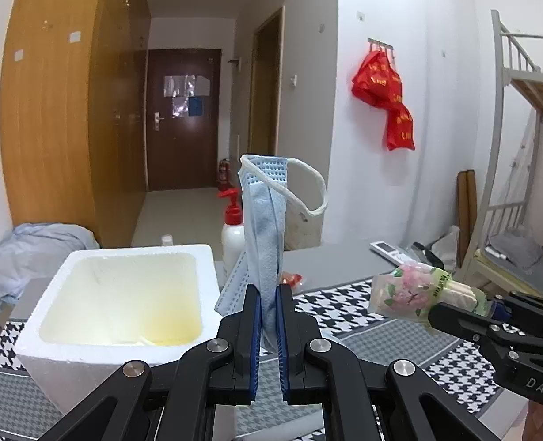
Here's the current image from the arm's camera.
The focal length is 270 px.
Measured in 3D, the distance from the folded blue face mask near column 263, row 232 to the surface at column 100, row 195 is 1.55 m.
Measured in 3D, the distance from the surface at column 90, row 115 to the surface at column 232, row 234 is 1.21 m.
Measured in 3D, the distance from the surface at column 450, row 81 to the surface at column 170, row 21 is 3.52 m.
Measured in 3D, the distance from the surface at column 138, row 103 to the surface at column 167, row 110 is 0.59 m.
